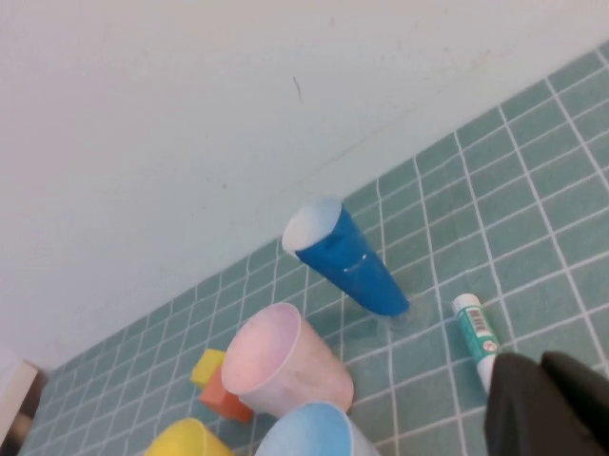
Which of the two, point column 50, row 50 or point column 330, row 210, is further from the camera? Point column 50, row 50
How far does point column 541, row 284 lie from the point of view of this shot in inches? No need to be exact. 16 inches
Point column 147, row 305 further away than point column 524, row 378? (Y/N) Y
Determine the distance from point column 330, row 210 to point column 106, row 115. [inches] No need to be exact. 14 inches
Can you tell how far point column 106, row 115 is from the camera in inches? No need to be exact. 26 inches
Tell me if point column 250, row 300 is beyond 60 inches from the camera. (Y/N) N
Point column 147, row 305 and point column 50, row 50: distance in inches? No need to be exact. 15 inches
